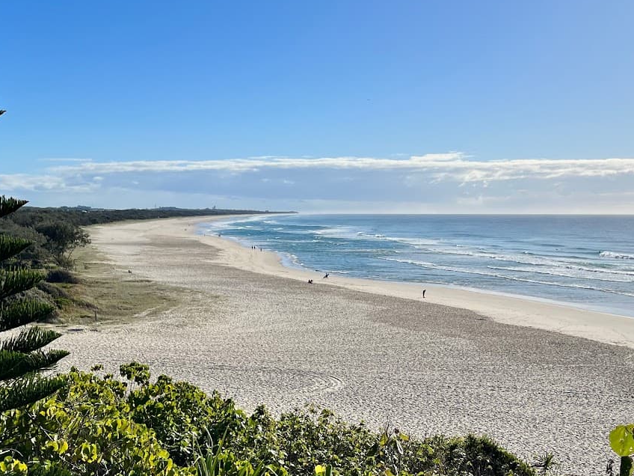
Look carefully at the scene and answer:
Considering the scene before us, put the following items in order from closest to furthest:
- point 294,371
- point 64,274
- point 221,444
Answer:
point 221,444
point 294,371
point 64,274

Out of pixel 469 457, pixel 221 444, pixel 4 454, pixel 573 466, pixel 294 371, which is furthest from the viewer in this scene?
pixel 294 371

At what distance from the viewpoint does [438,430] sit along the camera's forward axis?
30.5 feet

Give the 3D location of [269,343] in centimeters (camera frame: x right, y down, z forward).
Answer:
(-110, 253, 1561)

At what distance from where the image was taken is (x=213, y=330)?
17105mm

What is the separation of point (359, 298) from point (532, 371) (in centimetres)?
1200

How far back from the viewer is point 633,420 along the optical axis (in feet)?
32.4

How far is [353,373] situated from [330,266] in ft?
98.1

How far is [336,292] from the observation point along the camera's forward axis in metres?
26.8

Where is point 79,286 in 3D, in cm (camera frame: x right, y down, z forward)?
(-799, 165, 2269)

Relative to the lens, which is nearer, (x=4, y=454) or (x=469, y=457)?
(x=4, y=454)

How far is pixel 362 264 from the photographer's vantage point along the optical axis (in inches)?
1738

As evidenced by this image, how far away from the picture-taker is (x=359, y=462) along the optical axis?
16.6 ft

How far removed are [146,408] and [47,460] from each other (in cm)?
181

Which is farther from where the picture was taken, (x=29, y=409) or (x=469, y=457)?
(x=469, y=457)

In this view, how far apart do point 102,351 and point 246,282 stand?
15.2 m

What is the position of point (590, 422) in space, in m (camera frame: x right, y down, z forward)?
(4.31, 2.91, 9.80)

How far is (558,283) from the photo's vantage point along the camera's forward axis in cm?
3282

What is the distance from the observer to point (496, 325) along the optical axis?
19371 mm

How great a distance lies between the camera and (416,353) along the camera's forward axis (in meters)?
15.0

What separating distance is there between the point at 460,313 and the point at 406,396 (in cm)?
1091

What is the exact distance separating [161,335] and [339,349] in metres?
4.36

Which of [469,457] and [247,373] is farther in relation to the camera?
[247,373]
